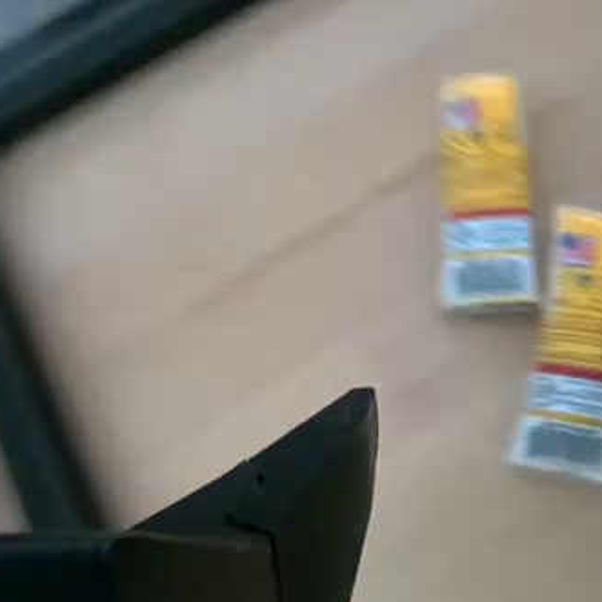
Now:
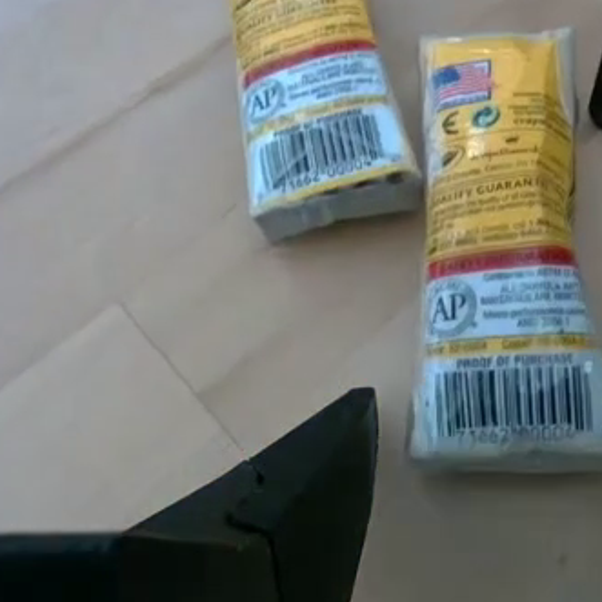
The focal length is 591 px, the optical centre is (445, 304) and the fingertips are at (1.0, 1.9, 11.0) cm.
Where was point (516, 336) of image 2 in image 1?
[573, 415]
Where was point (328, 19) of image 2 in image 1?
[504, 189]
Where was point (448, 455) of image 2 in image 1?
[527, 465]
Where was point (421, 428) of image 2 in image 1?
[516, 450]
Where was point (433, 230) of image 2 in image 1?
[542, 342]
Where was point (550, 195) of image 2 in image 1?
out of view
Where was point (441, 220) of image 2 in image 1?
[547, 339]
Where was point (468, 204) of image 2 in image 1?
[564, 335]
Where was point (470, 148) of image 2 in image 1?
[572, 299]
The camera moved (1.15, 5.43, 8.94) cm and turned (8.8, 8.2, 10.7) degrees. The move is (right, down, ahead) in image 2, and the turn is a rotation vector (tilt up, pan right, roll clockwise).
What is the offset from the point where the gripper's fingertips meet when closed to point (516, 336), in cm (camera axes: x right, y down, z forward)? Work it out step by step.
Match in image 1: (573, 415)
Lens distortion: small
With the camera's turn undone = (573, 415) rotated by (-8.8, -8.2, -10.7) degrees = (517, 490)
Disparity in y = 490 - 336 = 154 px
Pixels from centre = 490 - 304 = 186 px
Depth = (focal length * move down - pixels from centre * move ahead) / disparity = (591 * 5.43 - 186 * 8.94) / 154 = (3209.13 - 1662.84) / 154 = 1546.29 / 154 = 10.0 cm
Right of the camera = (x - centre x) * depth / focal length = (516 - 445) * 10.0 / 591 = 1.2 cm
Down from the camera = (y - centre y) * depth / focal length = (336 - 304) * 10.0 / 591 = 0.5 cm
Offset = (right, down, depth) - fingertips = (1.2, 0.5, 10.0) - (1.0, 1.9, 11.0) = (0.2, -1.4, -1.0) cm
Between the fingers? maybe
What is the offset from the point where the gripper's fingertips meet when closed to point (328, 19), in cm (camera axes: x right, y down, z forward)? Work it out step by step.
Match in image 1: (504, 189)
Lens distortion: small
With the camera's turn undone = (504, 189) rotated by (-8.8, -8.2, -10.7) degrees = (406, 280)
Disparity in y = 280 - 19 = 261 px
Pixels from centre = 280 - 304 = -24 px
Depth = (focal length * move down - pixels from centre * move ahead) / disparity = (591 * 5.43 - (-24) * 8.94) / 261 = (3209.13 - (-214.56)) / 261 = 3423.69 / 261 = 13.1 cm
Right of the camera = (x - centre x) * depth / focal length = (328 - 445) * 13.1 / 591 = -2.6 cm
Down from the camera = (y - centre y) * depth / focal length = (19 - 304) * 13.1 / 591 = -6.3 cm
Offset = (right, down, depth) - fingertips = (-2.6, -6.3, 13.1) - (1.0, 1.9, 11.0) = (-3.6, -8.2, 2.1) cm
Between the fingers? no
